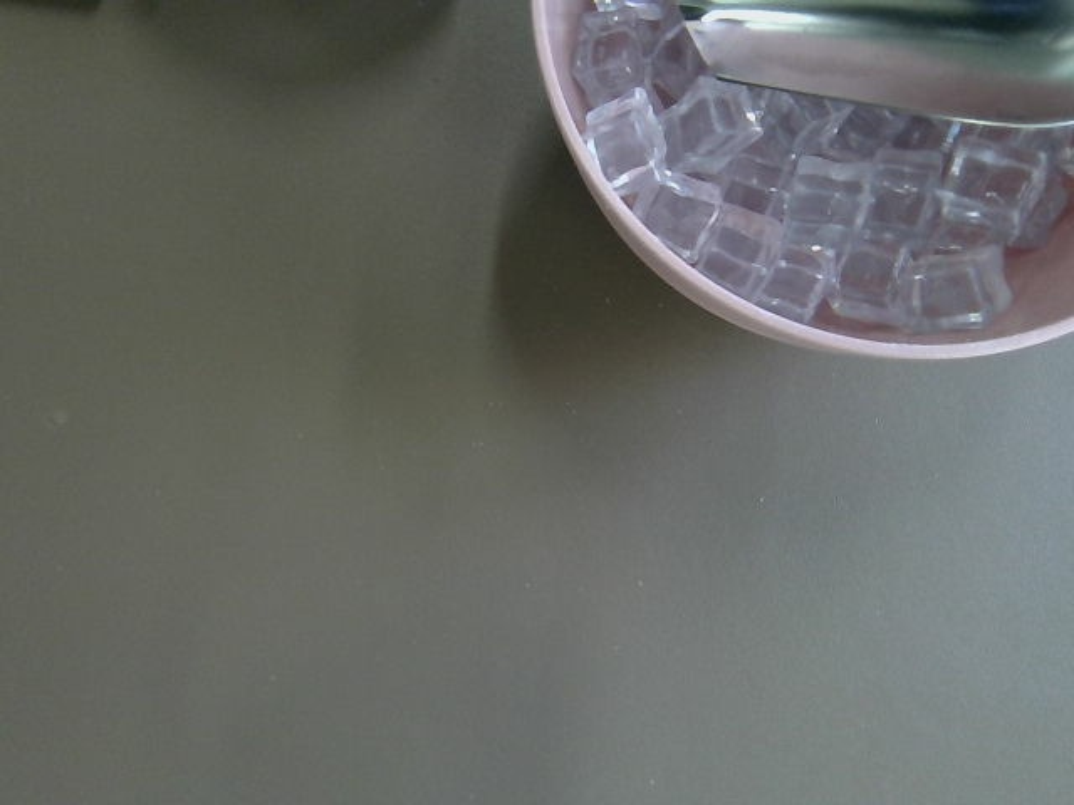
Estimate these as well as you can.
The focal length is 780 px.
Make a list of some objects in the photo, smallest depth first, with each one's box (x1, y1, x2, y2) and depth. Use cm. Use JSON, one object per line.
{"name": "shiny metal scoop", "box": [680, 0, 1074, 126], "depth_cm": 21.2}
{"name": "pink bowl", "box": [532, 0, 1074, 359], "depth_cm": 23.1}
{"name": "clear ice cube", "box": [943, 138, 1047, 238], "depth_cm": 23.9}
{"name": "clear ice cube", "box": [899, 247, 1012, 332], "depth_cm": 24.0}
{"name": "clear ice cube", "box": [1010, 173, 1069, 248], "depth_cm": 24.0}
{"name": "clear ice cube", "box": [921, 196, 1005, 253], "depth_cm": 24.1}
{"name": "clear ice cube", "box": [893, 116, 963, 154], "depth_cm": 24.2}
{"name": "clear ice cube", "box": [584, 87, 666, 195], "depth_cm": 24.5}
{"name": "clear ice cube", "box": [863, 148, 943, 243], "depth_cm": 24.5}
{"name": "clear ice cube", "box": [819, 106, 908, 161], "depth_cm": 24.7}
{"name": "clear ice cube", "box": [829, 238, 910, 325], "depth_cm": 24.8}
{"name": "clear ice cube", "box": [660, 75, 762, 178], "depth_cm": 25.0}
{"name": "clear ice cube", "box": [649, 10, 706, 104], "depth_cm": 25.1}
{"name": "clear ice cube", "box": [785, 156, 873, 230], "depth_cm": 25.1}
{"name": "clear ice cube", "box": [572, 8, 646, 107], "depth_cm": 25.2}
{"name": "clear ice cube", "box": [718, 149, 787, 218], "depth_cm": 25.3}
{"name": "clear ice cube", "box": [755, 247, 832, 322], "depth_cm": 25.4}
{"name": "clear ice cube", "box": [633, 174, 722, 263], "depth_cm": 25.5}
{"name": "clear ice cube", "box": [696, 203, 782, 299], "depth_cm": 25.5}

